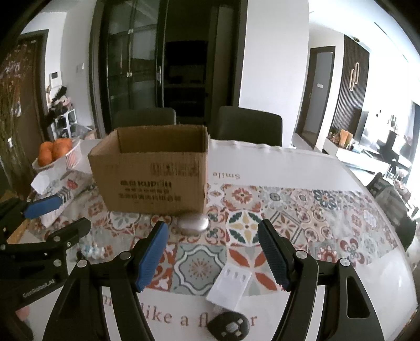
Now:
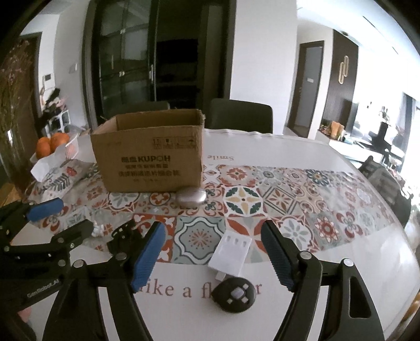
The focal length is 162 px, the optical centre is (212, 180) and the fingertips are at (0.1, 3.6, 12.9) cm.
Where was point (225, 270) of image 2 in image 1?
[222, 304]
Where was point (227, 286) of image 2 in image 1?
[223, 320]
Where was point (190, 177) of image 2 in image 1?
[192, 203]
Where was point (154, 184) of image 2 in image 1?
[155, 207]
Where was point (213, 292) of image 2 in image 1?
[209, 323]
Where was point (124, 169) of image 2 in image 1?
[124, 191]
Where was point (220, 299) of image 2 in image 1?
[214, 331]
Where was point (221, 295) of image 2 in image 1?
[217, 327]
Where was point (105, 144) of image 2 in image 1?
[103, 165]
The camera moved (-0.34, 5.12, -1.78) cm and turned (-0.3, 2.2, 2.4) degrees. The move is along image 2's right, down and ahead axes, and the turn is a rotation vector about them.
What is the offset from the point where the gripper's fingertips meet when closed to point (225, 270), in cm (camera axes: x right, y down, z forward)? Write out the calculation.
In image 1: (222, 304)
Lens distortion: too large to triangulate
Estimated depth ≈ 20.5 cm
Right of the camera ≈ 1.9 cm
Down from the camera ≈ 12.8 cm
Offset = (right, down, depth) − fingertips = (1.9, 12.8, 20.5) − (0.1, 3.6, 12.9) = (1.8, 9.2, 7.6) cm
Between the fingers? no
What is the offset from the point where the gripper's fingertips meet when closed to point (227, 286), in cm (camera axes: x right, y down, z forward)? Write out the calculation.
In image 1: (223, 320)
Lens distortion: too large to triangulate
Estimated depth ≈ 17.8 cm
Right of the camera ≈ 2.0 cm
Down from the camera ≈ 13.8 cm
Offset = (right, down, depth) − fingertips = (2.0, 13.8, 17.8) − (0.1, 3.6, 12.9) = (1.9, 10.2, 4.9) cm
Between the fingers? no
